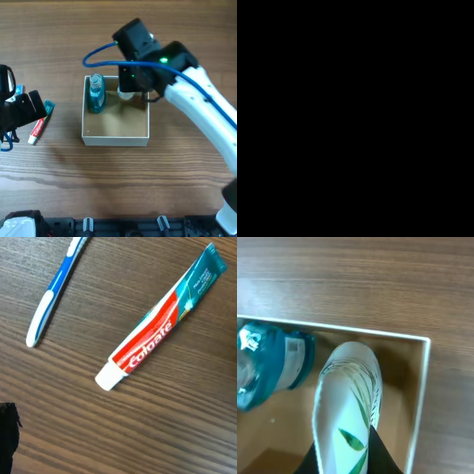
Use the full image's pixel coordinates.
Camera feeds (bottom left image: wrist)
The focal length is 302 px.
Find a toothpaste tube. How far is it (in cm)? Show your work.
Location: (159, 320)
Endpoints: (101, 387), (219, 256)
Size in the image = sqrt((219 - 101)^2 + (387 - 256)^2) = 176 px
Physical size ≈ 14.3 cm
Distance from the camera = focal length * physical size / size in the image = 302 * 14.3 / 176 = 24.5 cm
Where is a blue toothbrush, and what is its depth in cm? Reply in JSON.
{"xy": [73, 253], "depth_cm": 23.7}
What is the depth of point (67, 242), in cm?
24.4
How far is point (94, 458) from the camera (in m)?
0.258
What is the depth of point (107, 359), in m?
0.253
